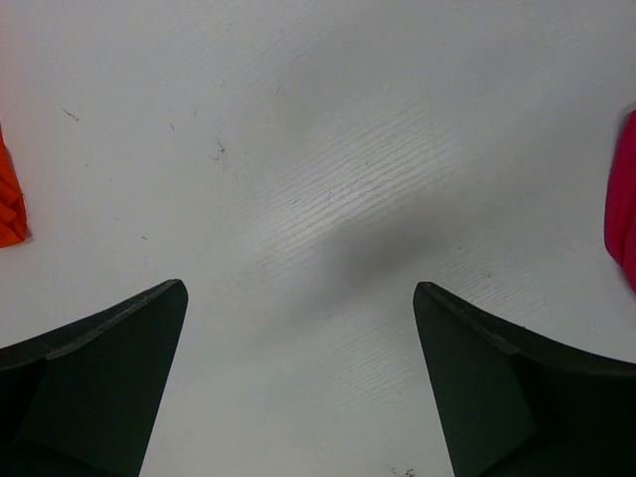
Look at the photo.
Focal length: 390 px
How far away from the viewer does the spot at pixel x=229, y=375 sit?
~304 millimeters.
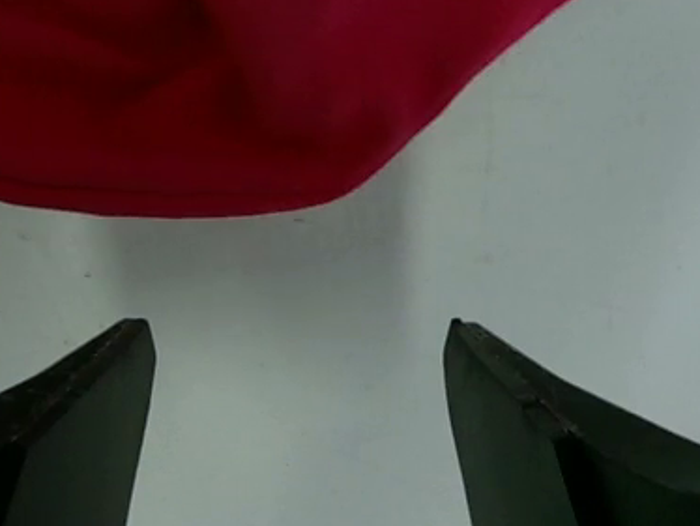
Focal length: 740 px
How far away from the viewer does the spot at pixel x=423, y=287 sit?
~198 millimeters.
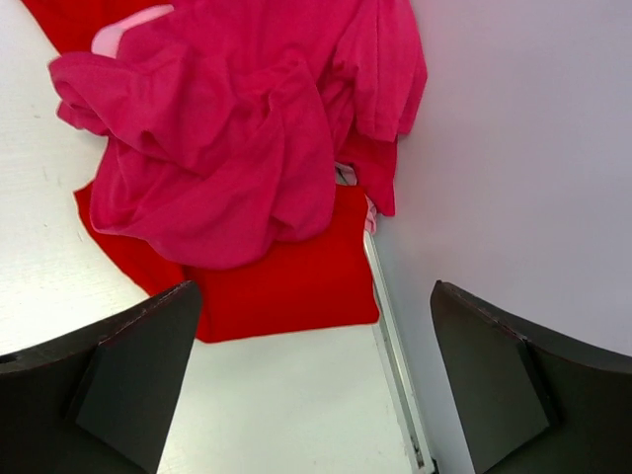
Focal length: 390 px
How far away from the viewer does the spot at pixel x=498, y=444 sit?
~94 millimeters.
